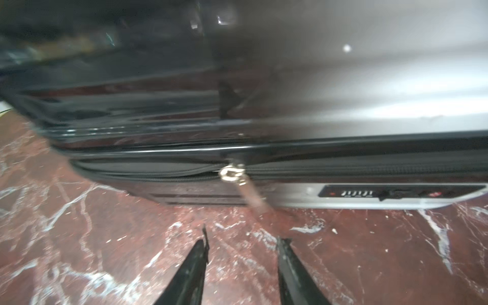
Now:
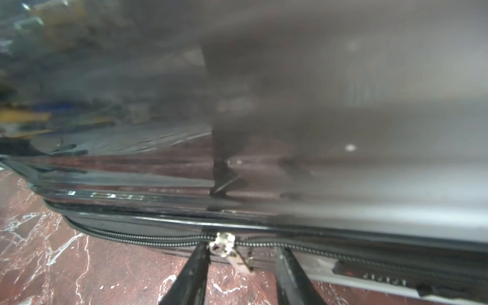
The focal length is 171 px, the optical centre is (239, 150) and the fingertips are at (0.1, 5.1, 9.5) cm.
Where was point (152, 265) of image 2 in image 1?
[155, 216]
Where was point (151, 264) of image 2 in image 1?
[154, 216]
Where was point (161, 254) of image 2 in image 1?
[164, 205]
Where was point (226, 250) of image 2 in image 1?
[237, 176]
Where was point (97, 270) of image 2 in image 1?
[101, 228]
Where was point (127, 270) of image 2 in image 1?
[132, 224]
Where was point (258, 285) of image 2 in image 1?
[254, 218]
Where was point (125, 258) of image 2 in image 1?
[127, 215]
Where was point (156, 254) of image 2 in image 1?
[158, 207]
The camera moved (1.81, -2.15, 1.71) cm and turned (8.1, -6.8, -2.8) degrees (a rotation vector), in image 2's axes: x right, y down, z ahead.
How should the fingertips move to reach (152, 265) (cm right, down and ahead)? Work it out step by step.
Match in image 1: (155, 216)
Lens distortion: small, but non-square pixels can throw off triangulation
Depth ≈ 21.3 cm
Right of the camera ≈ -10.9 cm
Down from the camera ≈ 13.3 cm
Offset = (right, down, depth) − fingertips = (-10.9, 13.3, 21.3) − (0.1, 5.1, 9.5) = (-11.0, 8.2, 11.8) cm
Would closing now pinch that exact spot? no
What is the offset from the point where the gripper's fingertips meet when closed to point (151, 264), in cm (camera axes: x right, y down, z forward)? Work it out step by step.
Match in image 1: (154, 216)
Lens distortion: small, but non-square pixels can throw off triangulation
Depth ≈ 21.3 cm
Right of the camera ≈ -11.0 cm
Down from the camera ≈ 13.3 cm
Offset = (right, down, depth) − fingertips = (-11.0, 13.3, 21.3) − (0.1, 5.1, 9.5) = (-11.1, 8.2, 11.8) cm
Would closing now pinch that exact spot? no
